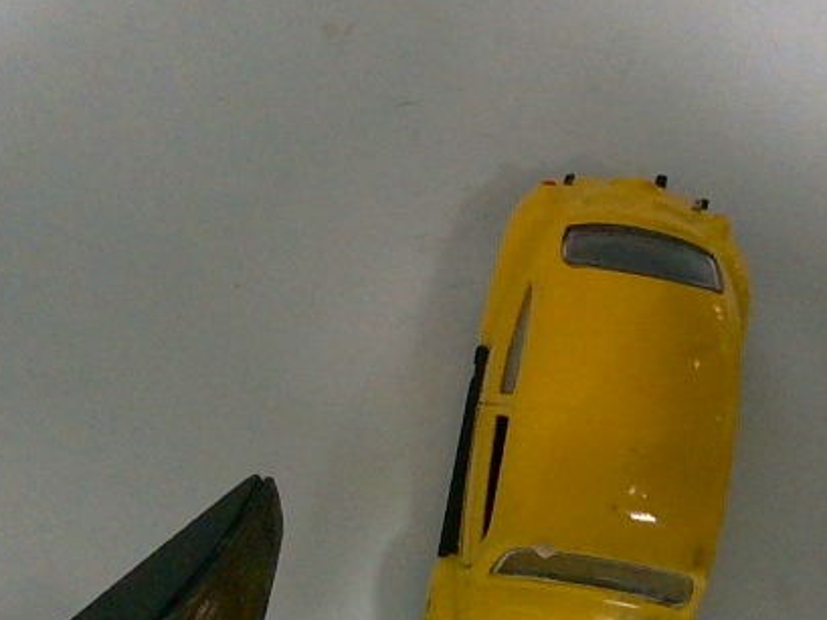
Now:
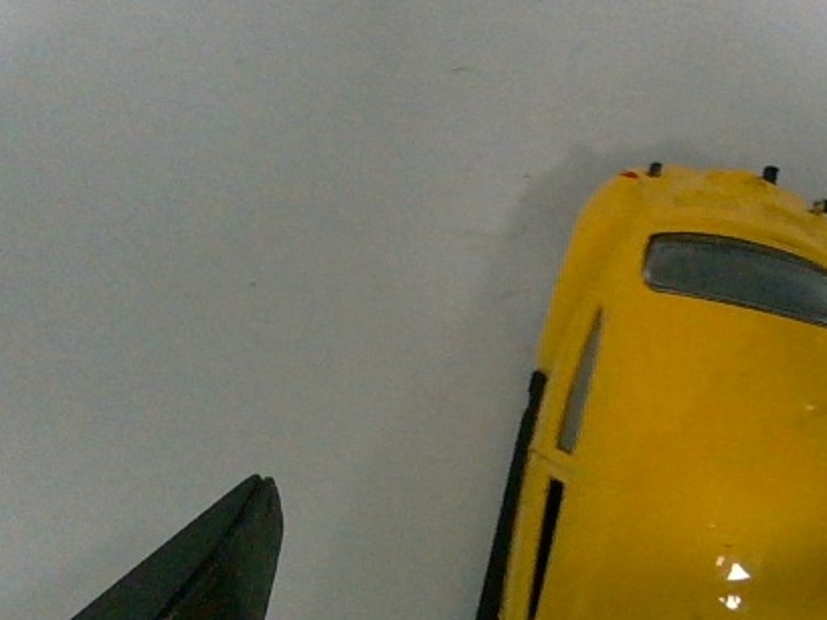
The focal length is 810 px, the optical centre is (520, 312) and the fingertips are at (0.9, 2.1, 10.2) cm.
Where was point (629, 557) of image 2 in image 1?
[561, 466]
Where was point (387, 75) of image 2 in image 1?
[346, 109]
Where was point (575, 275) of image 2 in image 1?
[508, 264]
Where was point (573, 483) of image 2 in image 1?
[515, 415]
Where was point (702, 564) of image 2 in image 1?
[617, 468]
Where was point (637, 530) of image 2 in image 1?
[566, 446]
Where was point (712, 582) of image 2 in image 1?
[624, 481]
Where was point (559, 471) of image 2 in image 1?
[503, 409]
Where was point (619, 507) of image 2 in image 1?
[552, 430]
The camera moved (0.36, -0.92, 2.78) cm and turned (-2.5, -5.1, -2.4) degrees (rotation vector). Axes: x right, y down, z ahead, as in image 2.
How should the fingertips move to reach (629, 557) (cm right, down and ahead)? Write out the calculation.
Match in image 1: (561, 466)
Lens distortion: small
With the camera's turn undone = (561, 466) rotated by (2.5, 5.1, 2.4) degrees = (627, 434)
Parallax in y = 434 - 557 = -123 px
Pixels from centre = 434 - 312 = 122 px
Depth = (focal length * move down - pixels from centre * move ahead) / parallax = (810 * (-0.92) - 122 * 2.78) / (-123) = (-745.2 - 339.16) / (-123) = -1084.36 / (-123) = 8.8 cm
Right of the camera = (x - centre x) * depth / focal length = (629 - 520) * 8.8 / 810 = 1.2 cm
Down from the camera = (y - centre y) * depth / focal length = (557 - 312) * 8.8 / 810 = 2.7 cm
From the fingertips = (right, down, depth) - fingertips = (1.2, 2.7, 8.8) - (0.9, 2.1, 10.2) = (0.3, 0.6, -1.4) cm
Between the fingers? yes
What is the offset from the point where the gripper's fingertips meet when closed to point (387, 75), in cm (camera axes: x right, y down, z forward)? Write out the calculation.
Match in image 1: (346, 109)
Lens distortion: small
With the camera's turn undone = (346, 109) rotated by (2.5, 5.1, 2.4) degrees = (428, 69)
Parallax in x = 428 - 387 = 41 px
Pixels from centre = 428 - 520 = -92 px
Depth = (focal length * move right - pixels from centre * move ahead) / parallax = (810 * 0.36 - (-92) * 2.78) / 41 = (291.6 - (-255.76)) / 41 = 547.36 / 41 = 13.4 cm
Right of the camera = (x - centre x) * depth / focal length = (387 - 520) * 13.4 / 810 = -2.2 cm
Down from the camera = (y - centre y) * depth / focal length = (75 - 312) * 13.4 / 810 = -3.9 cm
From the fingertips = (right, down, depth) - fingertips = (-2.2, -3.9, 13.4) - (0.9, 2.1, 10.2) = (-3.1, -6.0, 3.2) cm
Between the fingers? no
